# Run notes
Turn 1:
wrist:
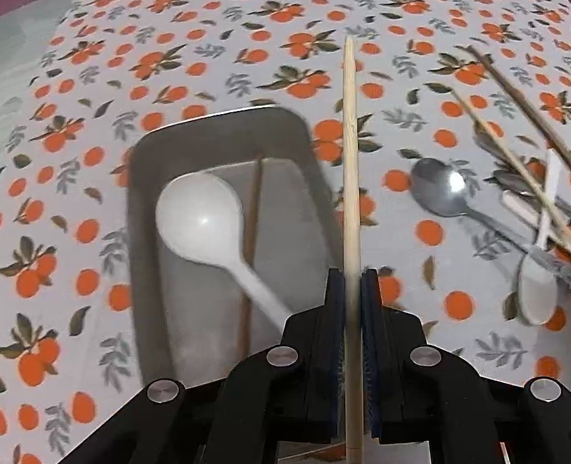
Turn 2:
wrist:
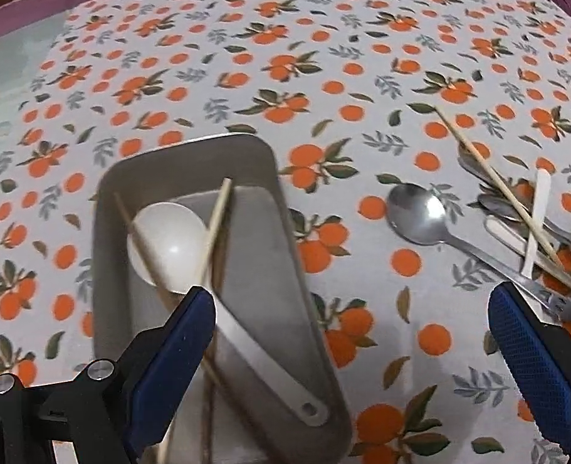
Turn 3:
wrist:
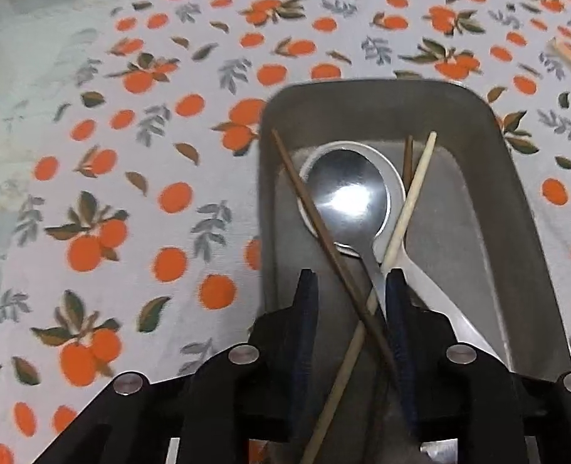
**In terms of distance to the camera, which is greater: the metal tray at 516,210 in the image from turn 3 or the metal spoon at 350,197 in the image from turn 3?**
The metal spoon

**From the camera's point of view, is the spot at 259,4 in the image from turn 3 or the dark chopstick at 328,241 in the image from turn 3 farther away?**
The spot at 259,4 in the image from turn 3

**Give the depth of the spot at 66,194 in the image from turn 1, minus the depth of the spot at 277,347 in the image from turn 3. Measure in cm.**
20.4 cm

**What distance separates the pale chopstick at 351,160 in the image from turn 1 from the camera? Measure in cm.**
14.8 cm

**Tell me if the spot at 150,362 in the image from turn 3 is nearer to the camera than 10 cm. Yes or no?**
No

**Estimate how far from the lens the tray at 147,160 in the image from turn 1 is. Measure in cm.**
25.0 cm

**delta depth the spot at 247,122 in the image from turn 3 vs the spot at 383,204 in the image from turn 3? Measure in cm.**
5.6 cm

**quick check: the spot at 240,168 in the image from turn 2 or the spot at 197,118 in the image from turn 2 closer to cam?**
The spot at 240,168 in the image from turn 2

